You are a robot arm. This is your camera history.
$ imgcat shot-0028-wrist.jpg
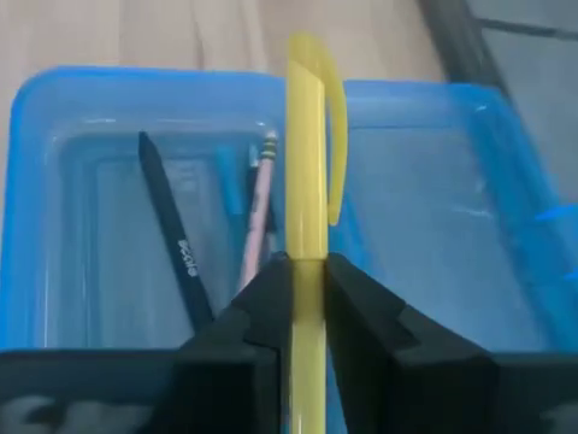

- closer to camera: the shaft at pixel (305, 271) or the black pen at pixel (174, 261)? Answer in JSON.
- {"answer": "shaft"}
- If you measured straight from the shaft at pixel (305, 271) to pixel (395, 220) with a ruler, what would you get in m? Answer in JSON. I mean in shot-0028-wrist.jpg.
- {"answer_m": 0.158}
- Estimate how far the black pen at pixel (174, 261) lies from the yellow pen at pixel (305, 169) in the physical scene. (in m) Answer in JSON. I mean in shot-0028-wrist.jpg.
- {"answer_m": 0.113}
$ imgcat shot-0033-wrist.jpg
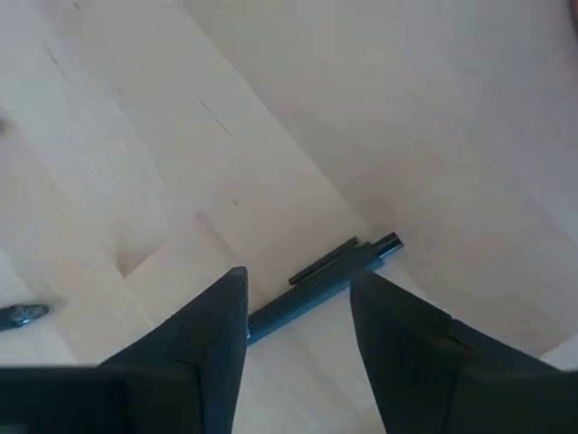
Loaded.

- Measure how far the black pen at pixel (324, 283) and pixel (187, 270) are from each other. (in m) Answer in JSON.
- {"answer_m": 0.059}
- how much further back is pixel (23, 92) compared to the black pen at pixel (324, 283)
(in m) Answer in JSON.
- {"answer_m": 0.028}
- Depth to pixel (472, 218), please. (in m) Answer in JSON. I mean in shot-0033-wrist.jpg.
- {"answer_m": 0.137}
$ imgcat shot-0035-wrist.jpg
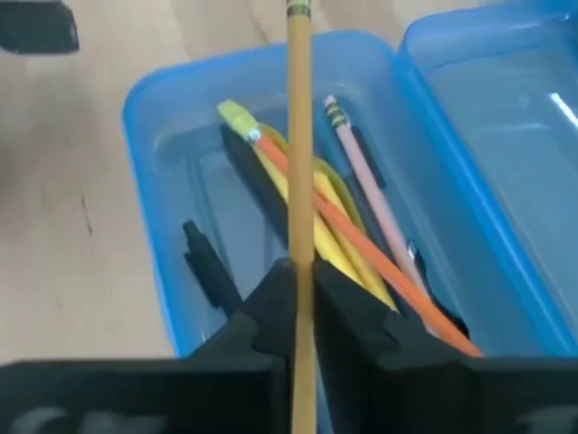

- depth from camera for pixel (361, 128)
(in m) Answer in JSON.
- {"answer_m": 0.225}
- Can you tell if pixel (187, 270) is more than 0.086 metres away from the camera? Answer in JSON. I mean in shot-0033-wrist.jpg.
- {"answer": true}
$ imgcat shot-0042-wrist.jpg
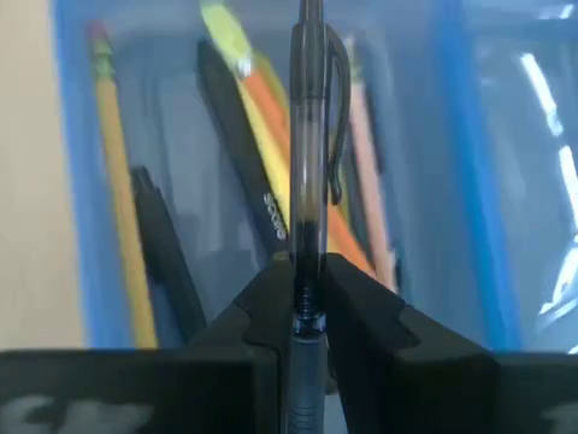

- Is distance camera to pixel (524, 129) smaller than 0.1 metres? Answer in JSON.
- {"answer": false}
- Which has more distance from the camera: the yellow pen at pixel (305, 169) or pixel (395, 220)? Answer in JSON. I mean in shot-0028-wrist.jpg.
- {"answer": "pixel (395, 220)"}
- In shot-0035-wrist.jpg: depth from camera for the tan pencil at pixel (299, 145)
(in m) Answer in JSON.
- {"answer_m": 0.102}
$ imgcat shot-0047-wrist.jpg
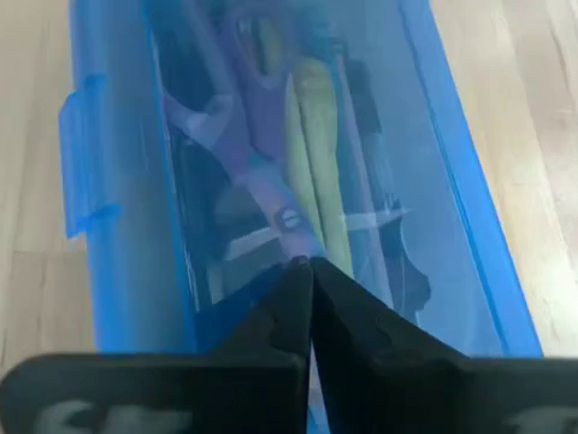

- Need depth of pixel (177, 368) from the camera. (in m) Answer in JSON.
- {"answer_m": 0.034}
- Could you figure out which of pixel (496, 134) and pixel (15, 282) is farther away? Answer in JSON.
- {"answer": "pixel (496, 134)"}
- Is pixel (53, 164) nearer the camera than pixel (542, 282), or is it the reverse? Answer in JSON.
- {"answer": "pixel (53, 164)"}
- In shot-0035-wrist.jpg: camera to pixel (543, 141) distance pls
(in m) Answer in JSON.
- {"answer_m": 0.233}
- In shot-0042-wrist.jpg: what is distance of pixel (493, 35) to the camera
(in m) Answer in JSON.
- {"answer_m": 0.205}
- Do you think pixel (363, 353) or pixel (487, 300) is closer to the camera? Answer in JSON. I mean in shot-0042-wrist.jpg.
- {"answer": "pixel (363, 353)"}
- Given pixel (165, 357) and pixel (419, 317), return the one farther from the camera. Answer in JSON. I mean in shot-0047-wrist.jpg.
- {"answer": "pixel (419, 317)"}
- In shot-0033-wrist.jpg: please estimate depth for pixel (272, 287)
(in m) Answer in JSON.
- {"answer_m": 0.156}
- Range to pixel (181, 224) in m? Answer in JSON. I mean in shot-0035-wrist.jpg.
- {"answer_m": 0.198}
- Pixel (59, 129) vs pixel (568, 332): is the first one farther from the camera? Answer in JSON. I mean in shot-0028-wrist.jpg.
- {"answer": false}
